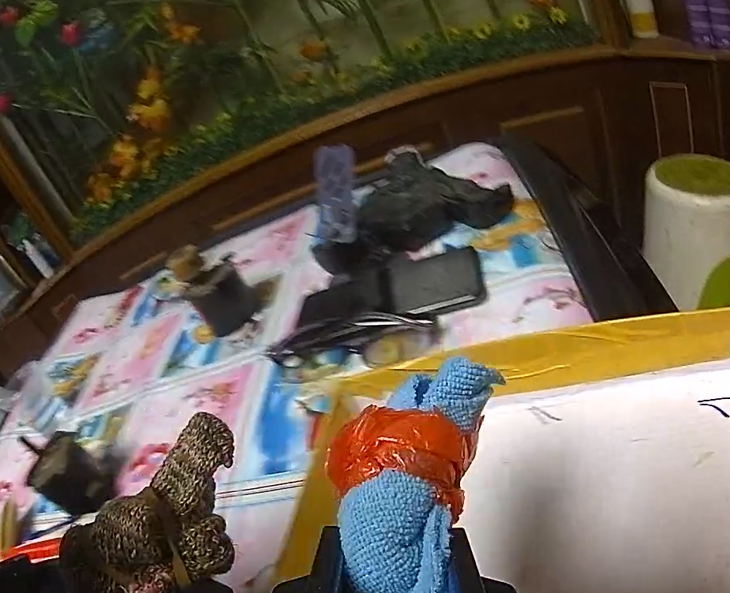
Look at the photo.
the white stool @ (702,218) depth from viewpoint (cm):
83
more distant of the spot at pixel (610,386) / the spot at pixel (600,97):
spot at pixel (600,97)
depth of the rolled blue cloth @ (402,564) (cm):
9
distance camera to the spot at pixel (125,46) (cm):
117
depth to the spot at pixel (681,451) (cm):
19
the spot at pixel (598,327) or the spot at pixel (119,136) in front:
spot at pixel (598,327)
